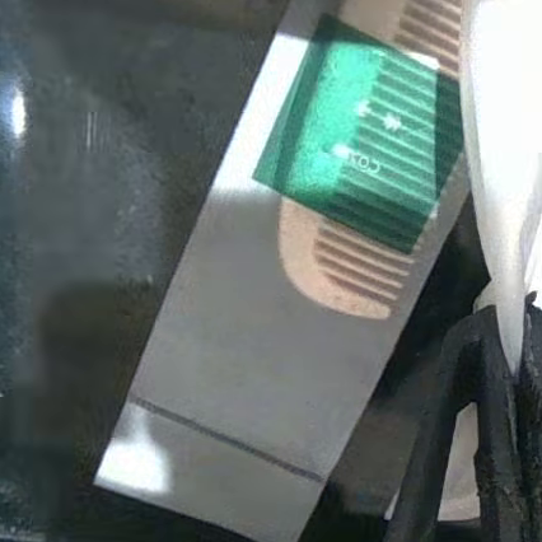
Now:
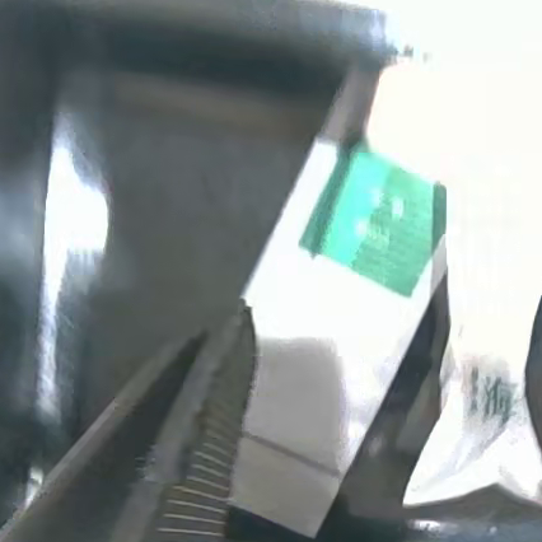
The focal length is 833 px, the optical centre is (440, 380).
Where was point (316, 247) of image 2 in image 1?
[278, 182]
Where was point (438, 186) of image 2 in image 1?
[444, 89]
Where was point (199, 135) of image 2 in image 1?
[113, 19]
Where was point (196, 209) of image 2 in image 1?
[116, 125]
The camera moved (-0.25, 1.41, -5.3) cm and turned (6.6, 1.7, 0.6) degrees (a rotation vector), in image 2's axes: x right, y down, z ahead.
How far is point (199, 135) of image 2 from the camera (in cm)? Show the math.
In image 1: (113, 19)
Lens distortion: small
Without the rotation = (113, 19) rotated by (-6.6, -1.7, -0.6) degrees = (95, 128)
Parallax in x = 95 - 199 = -104 px
Pixels from centre = 95 - 440 = -345 px
Depth = (focal length × move right - pixels from centre × move ahead) / parallax = (833 × (-0.25) - (-345) × (-5.3)) / (-104) = (-208.25 - 1828.5) / (-104) = -2036.75 / (-104) = 19.6 cm
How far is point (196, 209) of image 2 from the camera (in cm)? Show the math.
In image 1: (116, 125)
Lens distortion: small
Without the rotation = (116, 125) rotated by (-6.6, -1.7, -0.6) degrees = (95, 228)
Parallax in x = 95 - 196 = -101 px
Pixels from centre = 95 - 440 = -345 px
Depth = (focal length × move right - pixels from centre × move ahead) / parallax = (833 × (-0.25) - (-345) × (-5.3)) / (-101) = (-208.25 - 1828.5) / (-101) = -2036.75 / (-101) = 20.2 cm
